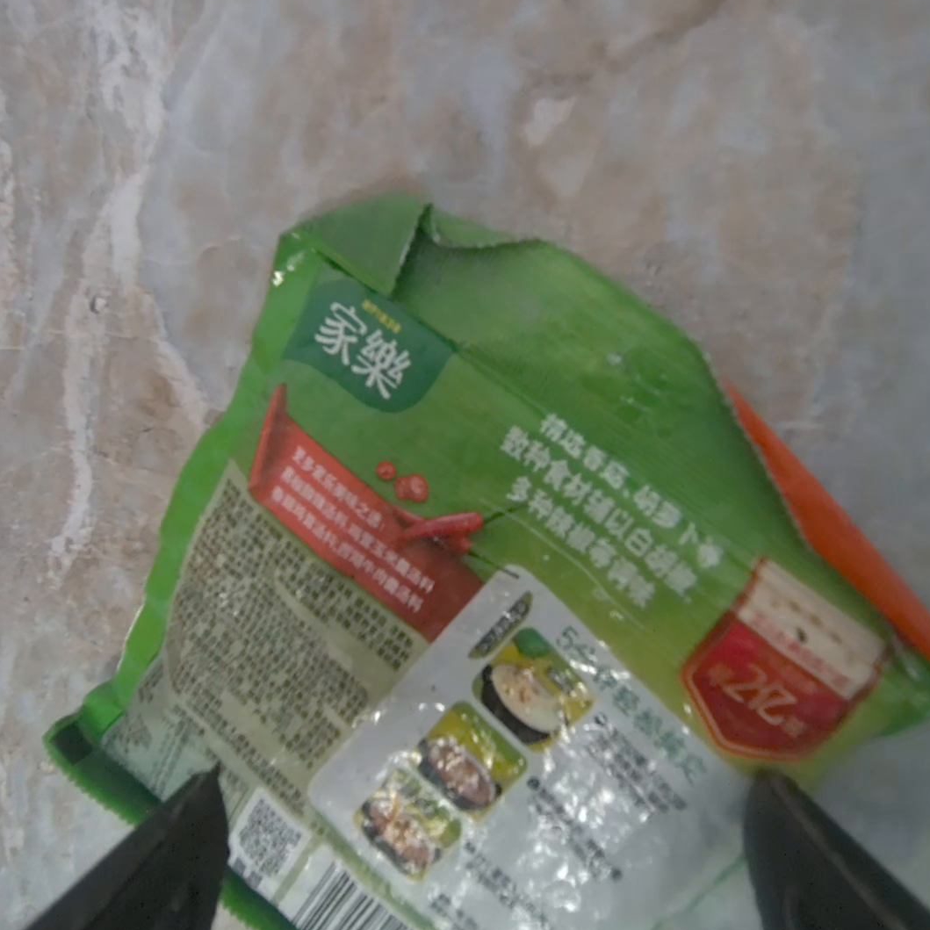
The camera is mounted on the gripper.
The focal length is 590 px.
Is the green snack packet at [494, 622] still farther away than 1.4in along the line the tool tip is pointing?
No
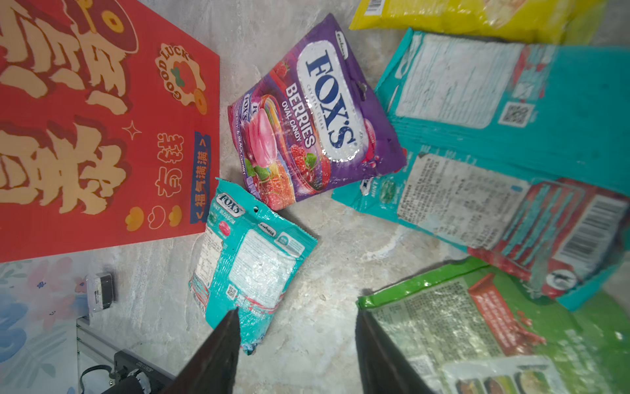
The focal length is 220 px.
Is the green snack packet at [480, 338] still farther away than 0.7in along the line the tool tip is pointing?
Yes
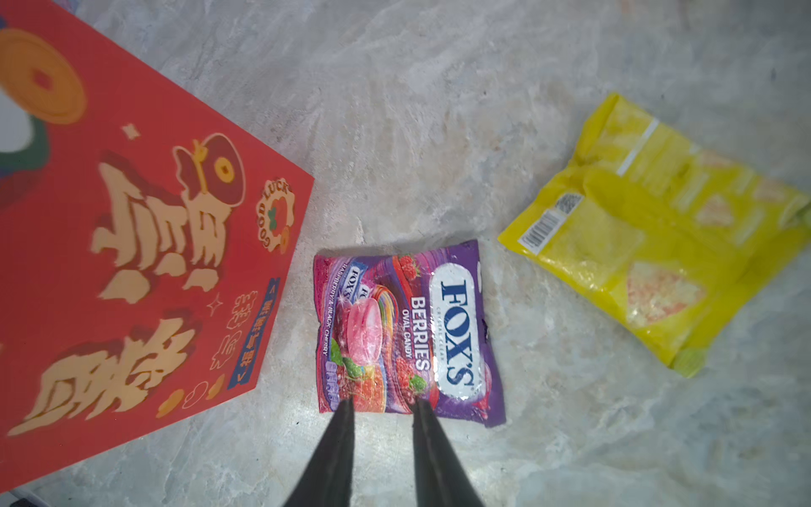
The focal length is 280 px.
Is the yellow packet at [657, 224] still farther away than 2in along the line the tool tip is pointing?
Yes
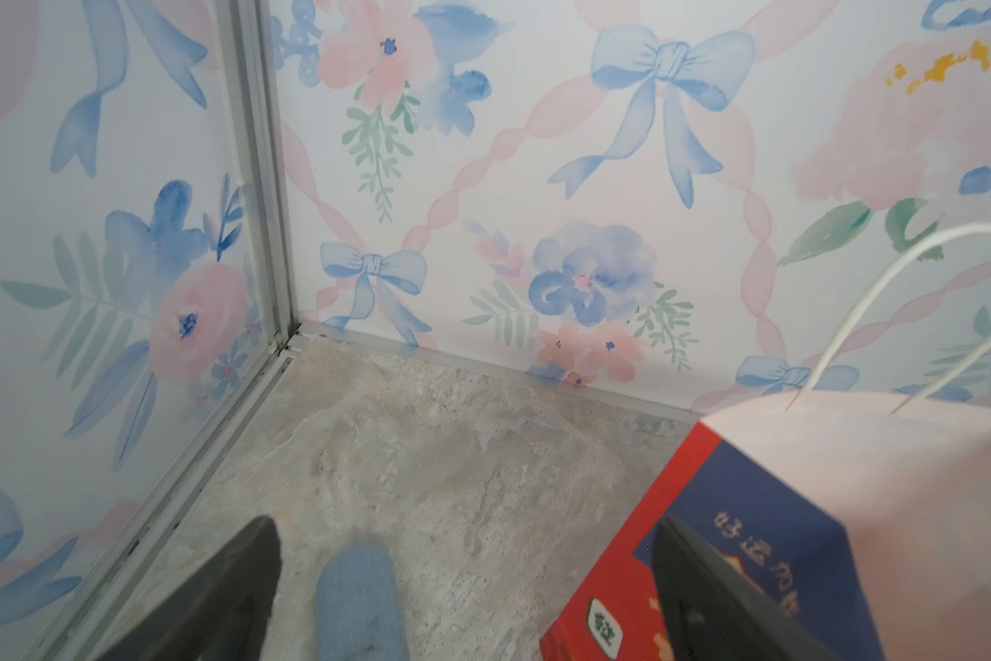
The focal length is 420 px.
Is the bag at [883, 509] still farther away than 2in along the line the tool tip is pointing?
Yes
